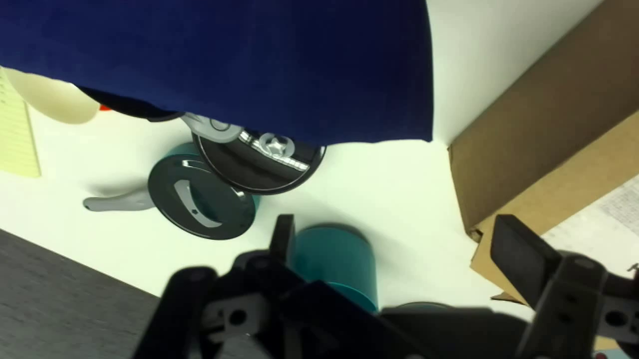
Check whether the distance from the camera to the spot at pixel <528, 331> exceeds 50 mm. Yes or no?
yes
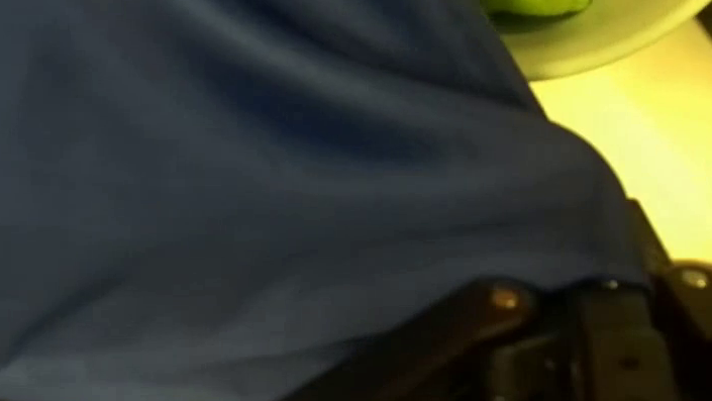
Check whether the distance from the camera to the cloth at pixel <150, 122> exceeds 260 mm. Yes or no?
no
